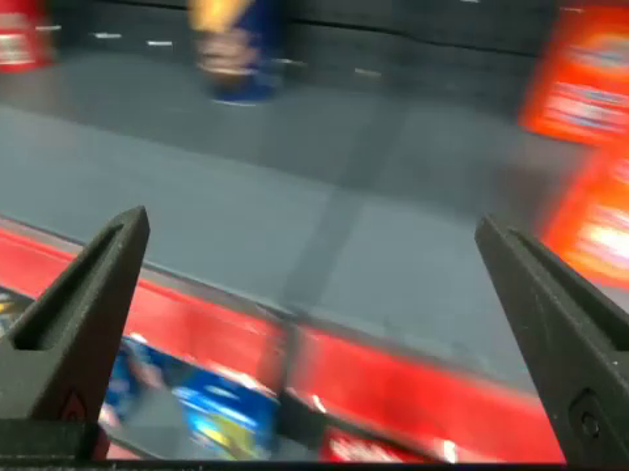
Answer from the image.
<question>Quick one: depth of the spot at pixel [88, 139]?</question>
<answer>The spot at pixel [88, 139] lies at roughly 36.2 centimeters from the camera.</answer>
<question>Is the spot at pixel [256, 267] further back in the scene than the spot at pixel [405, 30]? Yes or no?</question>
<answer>no</answer>
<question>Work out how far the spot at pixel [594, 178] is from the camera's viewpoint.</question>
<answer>The range from the camera to the spot at pixel [594, 178] is 23.9 centimeters.</answer>
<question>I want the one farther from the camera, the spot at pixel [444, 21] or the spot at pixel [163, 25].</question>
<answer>In this photo, of the spot at pixel [444, 21] and the spot at pixel [163, 25], the more distant one is the spot at pixel [163, 25].</answer>
